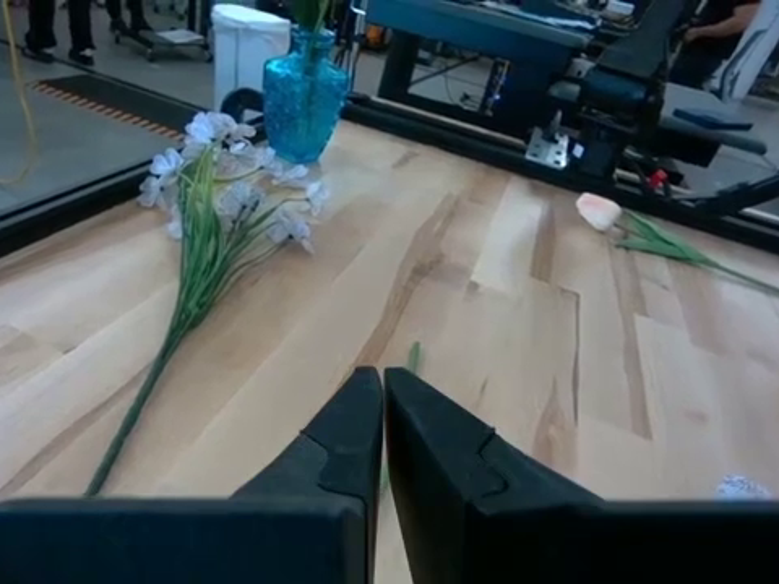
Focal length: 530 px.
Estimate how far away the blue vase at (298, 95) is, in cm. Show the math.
Physical span ≈ 8.5 cm
Edges: (263, 95), (346, 95)
Span in the image = 346 - 263 = 83 px
Depth = focal length × physical span / span in the image = 530 × 8.5 / 83 = 54.3 cm
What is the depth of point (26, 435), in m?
0.228
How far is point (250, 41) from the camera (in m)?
2.958
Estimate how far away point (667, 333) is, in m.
0.414
